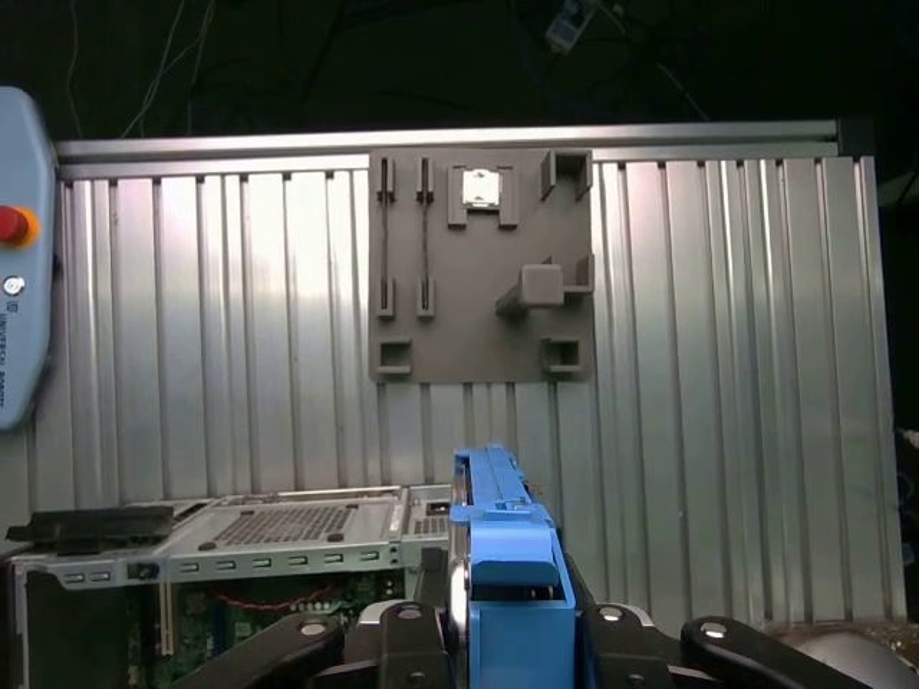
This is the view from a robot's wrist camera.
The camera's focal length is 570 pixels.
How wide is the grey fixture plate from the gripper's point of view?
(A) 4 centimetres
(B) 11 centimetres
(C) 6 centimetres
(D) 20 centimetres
D
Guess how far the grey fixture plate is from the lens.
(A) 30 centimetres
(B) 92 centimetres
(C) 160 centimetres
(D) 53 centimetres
D
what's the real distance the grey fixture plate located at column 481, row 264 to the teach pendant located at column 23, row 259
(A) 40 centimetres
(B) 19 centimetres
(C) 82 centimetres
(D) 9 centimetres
A
